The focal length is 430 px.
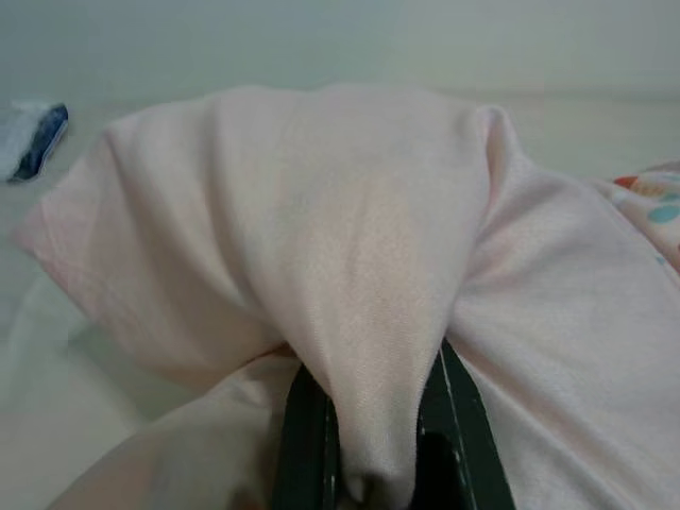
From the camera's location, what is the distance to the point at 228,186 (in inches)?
4.14

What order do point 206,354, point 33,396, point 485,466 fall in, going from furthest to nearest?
point 33,396 → point 206,354 → point 485,466

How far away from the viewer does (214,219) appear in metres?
0.107

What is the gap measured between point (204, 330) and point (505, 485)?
0.270 ft

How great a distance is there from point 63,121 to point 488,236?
2.361 feet

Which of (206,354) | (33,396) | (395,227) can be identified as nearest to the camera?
(395,227)

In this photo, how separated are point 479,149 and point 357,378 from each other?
7.1 cm

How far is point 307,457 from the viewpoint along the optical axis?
0.062m

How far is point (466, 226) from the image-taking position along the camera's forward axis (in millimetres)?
95

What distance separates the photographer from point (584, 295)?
105mm

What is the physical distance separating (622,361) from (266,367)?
78mm

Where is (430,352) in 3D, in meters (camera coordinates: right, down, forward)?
(0.014, 0.016, 0.071)

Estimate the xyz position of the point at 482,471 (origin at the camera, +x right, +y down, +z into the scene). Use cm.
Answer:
(1.9, 3.0, 6.0)

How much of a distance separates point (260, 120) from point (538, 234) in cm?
7.8

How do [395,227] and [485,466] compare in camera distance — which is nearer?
[485,466]

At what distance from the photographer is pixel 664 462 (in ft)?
0.278

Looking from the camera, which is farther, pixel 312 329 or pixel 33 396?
pixel 33 396

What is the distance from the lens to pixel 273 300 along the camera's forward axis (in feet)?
0.254

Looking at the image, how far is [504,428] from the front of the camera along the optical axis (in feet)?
0.269

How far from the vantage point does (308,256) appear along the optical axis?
7.9cm

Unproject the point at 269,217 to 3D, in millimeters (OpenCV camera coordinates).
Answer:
(-16, -8, 92)

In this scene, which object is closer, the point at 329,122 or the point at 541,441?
the point at 541,441
